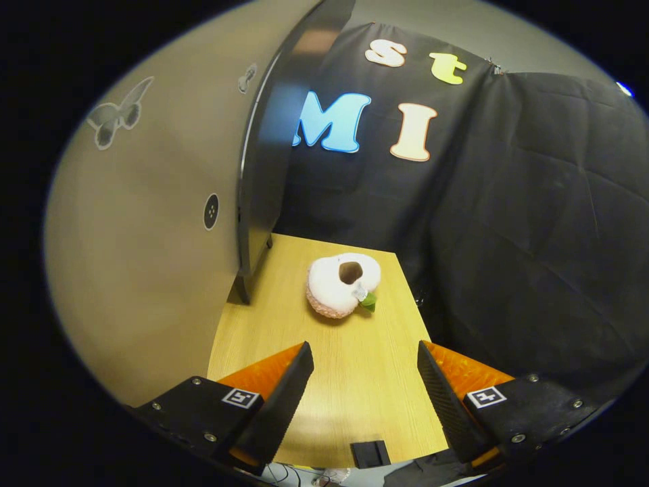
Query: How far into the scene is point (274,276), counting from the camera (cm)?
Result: 52.7 cm
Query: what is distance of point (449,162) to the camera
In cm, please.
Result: 73.5 cm
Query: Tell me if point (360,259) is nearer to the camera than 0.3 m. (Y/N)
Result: N
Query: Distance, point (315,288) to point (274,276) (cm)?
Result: 15.6 cm
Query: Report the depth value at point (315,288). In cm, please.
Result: 41.4 cm
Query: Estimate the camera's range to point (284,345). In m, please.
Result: 0.362 m
